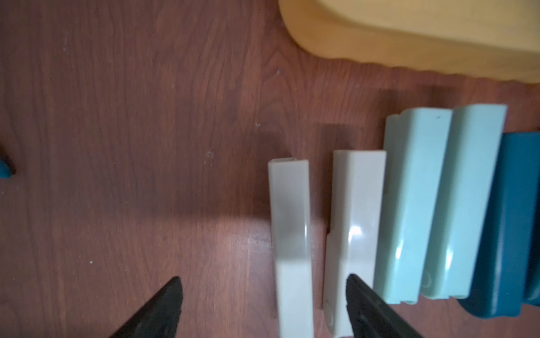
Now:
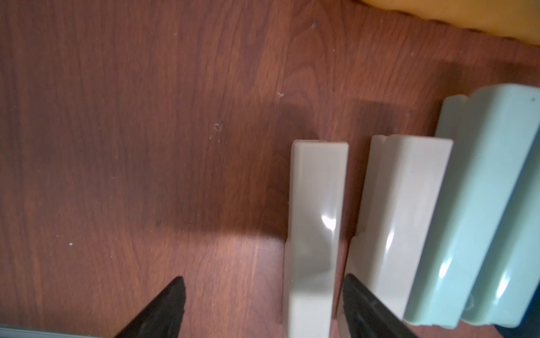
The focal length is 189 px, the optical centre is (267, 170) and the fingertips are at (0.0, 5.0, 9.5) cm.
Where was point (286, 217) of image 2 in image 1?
[270, 223]
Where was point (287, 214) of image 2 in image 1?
[270, 221]
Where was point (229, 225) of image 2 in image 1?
[225, 233]
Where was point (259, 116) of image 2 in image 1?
[242, 143]
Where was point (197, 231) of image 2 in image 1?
[198, 241]
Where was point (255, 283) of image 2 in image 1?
[250, 283]
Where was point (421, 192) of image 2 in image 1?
[368, 193]
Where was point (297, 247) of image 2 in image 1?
[279, 251]
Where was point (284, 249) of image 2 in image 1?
[272, 251]
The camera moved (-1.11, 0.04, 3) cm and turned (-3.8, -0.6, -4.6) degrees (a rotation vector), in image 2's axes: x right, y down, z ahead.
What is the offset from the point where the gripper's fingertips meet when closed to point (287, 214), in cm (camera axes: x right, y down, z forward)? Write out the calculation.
In image 1: (270, 221)
Lens distortion: small, but non-square pixels can throw off triangulation
Depth by eye ≈ 13.5 cm
Right of the camera ≈ 1.4 cm
Down from the camera ≈ 2.9 cm
From the fingertips = (right, down, depth) − fingertips = (1.4, 2.9, 13.5) − (0.0, 5.0, 9.5) = (1.4, -2.1, 4.0) cm
Is that point where the fingertips would close? no
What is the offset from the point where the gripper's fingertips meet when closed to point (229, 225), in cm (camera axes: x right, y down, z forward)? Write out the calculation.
In image 1: (225, 233)
Lens distortion: small
Without the rotation = (225, 233) rotated by (3.8, 0.6, 4.6) degrees = (224, 216)
Disparity in y = 216 − 225 = -9 px, too small to triangulate
Depth by eye ≈ 13.5 cm
Right of the camera ≈ -2.6 cm
Down from the camera ≈ 3.7 cm
From the fingertips = (right, down, depth) − fingertips = (-2.6, 3.7, 13.5) − (0.0, 5.0, 9.5) = (-2.6, -1.3, 4.0) cm
Is that point where the fingertips would close? no
